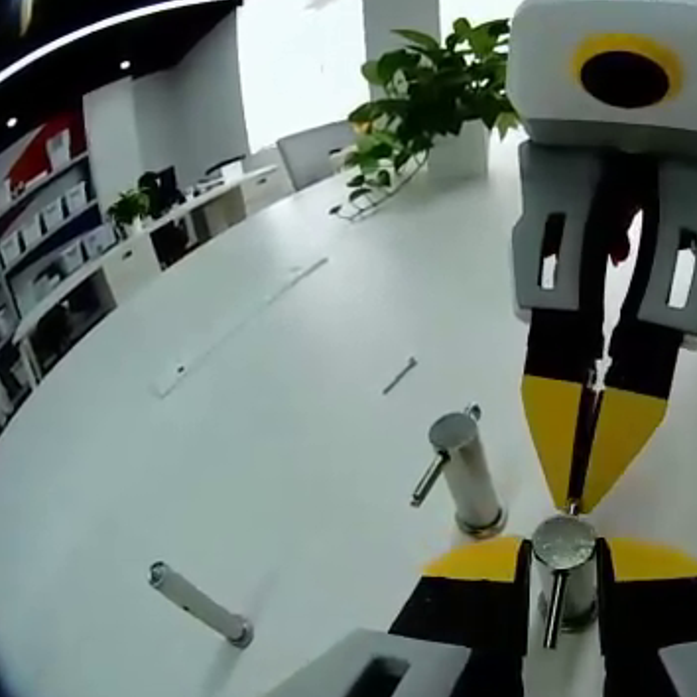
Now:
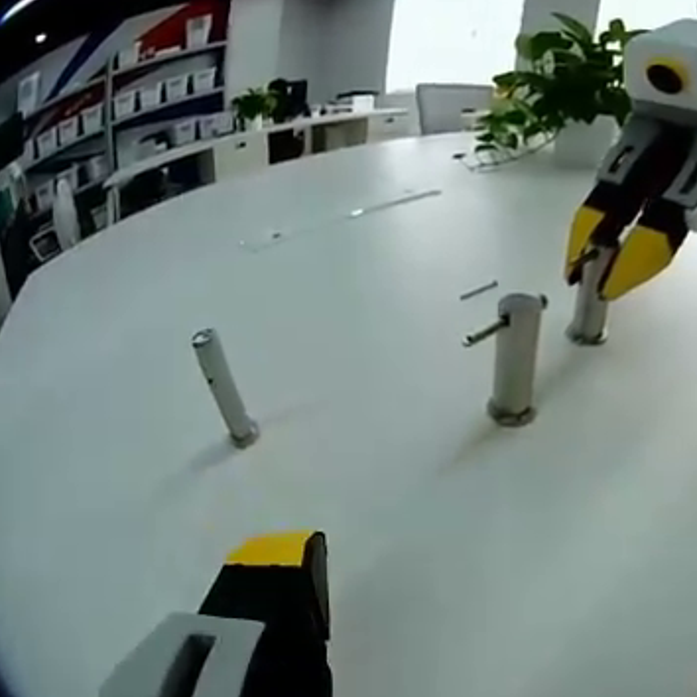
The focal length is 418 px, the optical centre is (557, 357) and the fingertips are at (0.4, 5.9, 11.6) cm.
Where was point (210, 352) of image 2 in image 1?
[173, 586]
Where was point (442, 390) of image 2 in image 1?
[397, 513]
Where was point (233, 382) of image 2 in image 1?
[207, 598]
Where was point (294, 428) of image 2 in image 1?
[277, 606]
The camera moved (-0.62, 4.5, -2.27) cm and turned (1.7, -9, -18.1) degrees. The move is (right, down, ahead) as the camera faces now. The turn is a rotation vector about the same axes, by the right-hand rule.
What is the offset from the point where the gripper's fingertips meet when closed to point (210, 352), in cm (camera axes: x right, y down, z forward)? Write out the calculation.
In image 1: (173, 586)
Lens distortion: too large to triangulate
Estimated depth ≈ 13.7 cm
Right of the camera ≈ -15.3 cm
Down from the camera ≈ -0.2 cm
From the fingertips = (right, down, depth) − fingertips = (-15.3, -0.2, 13.7) − (0.4, 5.9, 11.6) = (-15.7, -6.1, 2.1) cm
Between the fingers? no
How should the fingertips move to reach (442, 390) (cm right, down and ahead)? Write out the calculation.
In image 1: (397, 513)
Lens distortion: too large to triangulate
Estimated depth ≈ 22.6 cm
Right of the camera ≈ -6.4 cm
Down from the camera ≈ 1.9 cm
From the fingertips = (right, down, depth) − fingertips = (-6.4, 1.9, 22.6) − (0.4, 5.9, 11.6) = (-6.8, -4.0, 11.0) cm
Between the fingers? no
